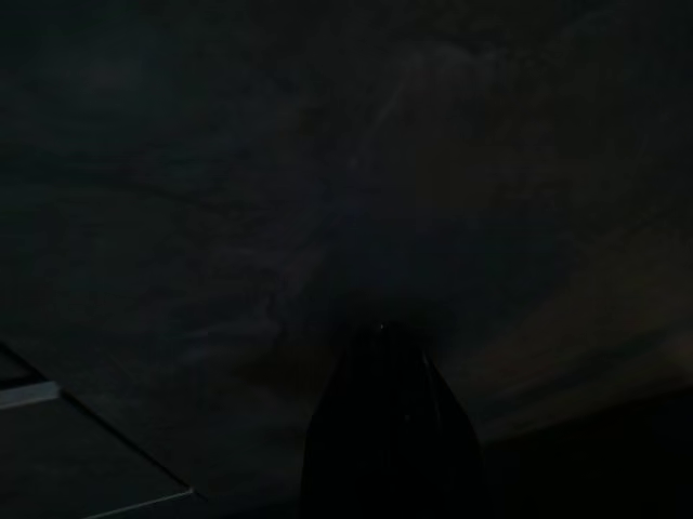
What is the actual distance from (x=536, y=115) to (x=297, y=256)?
5.1 cm

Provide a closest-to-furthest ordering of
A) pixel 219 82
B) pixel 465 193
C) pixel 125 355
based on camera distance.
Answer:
pixel 219 82 → pixel 465 193 → pixel 125 355

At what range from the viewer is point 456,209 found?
8.5 cm

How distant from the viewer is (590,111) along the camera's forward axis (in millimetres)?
73

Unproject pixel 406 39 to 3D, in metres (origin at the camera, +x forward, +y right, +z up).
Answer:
(0.061, 0.008, 0.032)

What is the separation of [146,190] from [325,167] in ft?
0.099

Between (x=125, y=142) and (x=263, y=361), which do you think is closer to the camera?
(x=125, y=142)

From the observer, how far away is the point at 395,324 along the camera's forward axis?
0.362 feet

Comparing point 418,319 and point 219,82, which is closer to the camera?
point 219,82

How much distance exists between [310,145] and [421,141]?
0.74 inches

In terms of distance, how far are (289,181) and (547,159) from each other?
0.154ft

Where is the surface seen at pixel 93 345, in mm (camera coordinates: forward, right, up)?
(101, -60, -19)

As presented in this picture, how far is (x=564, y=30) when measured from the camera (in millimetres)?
62

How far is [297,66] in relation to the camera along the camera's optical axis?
0.201 ft

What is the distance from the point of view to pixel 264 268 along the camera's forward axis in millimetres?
91

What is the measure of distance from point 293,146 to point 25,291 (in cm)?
6.1

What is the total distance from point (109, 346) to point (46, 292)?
2.3 cm

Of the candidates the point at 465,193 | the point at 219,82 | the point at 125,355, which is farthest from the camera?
the point at 125,355

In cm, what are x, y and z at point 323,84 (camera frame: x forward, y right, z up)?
(6.4, -0.4, 2.6)

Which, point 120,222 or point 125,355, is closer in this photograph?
point 120,222

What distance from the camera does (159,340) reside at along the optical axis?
0.343 feet

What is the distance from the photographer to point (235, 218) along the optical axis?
80 mm

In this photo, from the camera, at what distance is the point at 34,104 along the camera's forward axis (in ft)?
0.194
